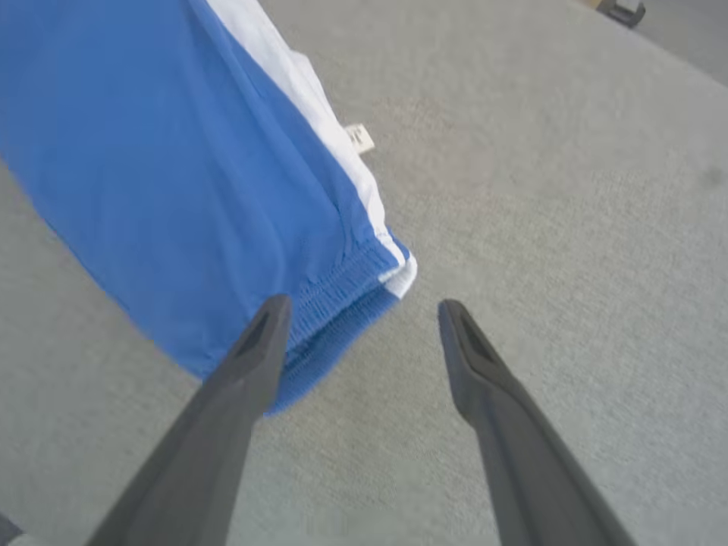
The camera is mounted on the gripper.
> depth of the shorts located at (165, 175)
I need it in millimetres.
190mm, roughly.
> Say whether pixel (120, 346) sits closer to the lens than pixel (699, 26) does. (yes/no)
yes
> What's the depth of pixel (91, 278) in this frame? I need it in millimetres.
About 196mm from the camera.
